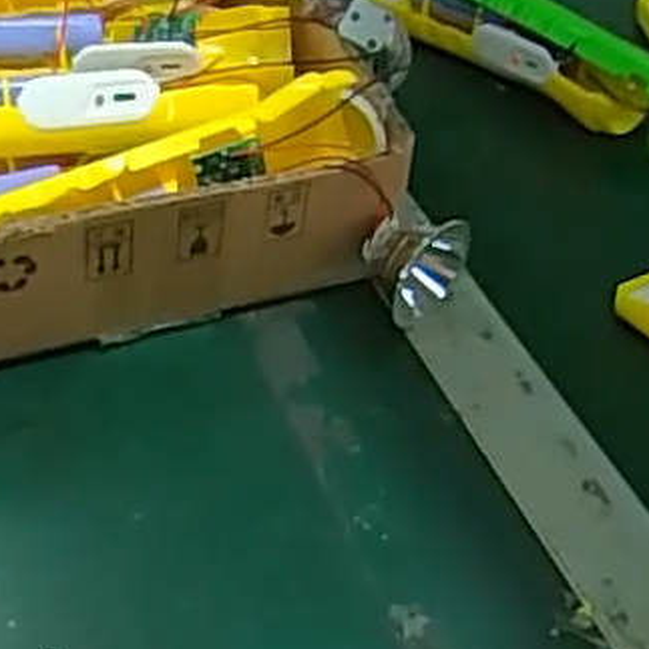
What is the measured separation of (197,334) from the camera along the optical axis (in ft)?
1.419

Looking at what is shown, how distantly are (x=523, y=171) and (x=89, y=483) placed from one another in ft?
1.093

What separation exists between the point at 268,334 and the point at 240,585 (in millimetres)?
114

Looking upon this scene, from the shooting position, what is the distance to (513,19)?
583 millimetres

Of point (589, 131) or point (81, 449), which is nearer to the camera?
point (81, 449)

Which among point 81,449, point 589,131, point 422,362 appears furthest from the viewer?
point 589,131

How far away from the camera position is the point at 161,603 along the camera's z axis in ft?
1.127

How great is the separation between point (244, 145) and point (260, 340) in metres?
0.074

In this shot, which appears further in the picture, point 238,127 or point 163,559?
point 238,127

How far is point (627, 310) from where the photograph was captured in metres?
0.462

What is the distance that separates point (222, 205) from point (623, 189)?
279 millimetres

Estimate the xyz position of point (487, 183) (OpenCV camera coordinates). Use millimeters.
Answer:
(88, -76, 634)

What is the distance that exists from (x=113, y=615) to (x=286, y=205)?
0.507 ft

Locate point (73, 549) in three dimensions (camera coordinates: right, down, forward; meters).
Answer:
(-0.078, 0.069, 0.354)

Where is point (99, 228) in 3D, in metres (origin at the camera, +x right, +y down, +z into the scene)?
(-0.073, -0.031, 0.377)

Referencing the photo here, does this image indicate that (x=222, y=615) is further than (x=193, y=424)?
No

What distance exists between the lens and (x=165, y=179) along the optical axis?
0.403 metres

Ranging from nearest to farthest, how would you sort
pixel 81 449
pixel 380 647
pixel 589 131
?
1. pixel 380 647
2. pixel 81 449
3. pixel 589 131

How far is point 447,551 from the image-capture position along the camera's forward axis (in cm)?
36.7

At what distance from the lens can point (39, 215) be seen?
0.375 m

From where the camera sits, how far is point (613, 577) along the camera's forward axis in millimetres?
364

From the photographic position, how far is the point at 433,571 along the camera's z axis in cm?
36.1

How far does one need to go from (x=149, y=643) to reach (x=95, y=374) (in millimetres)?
116
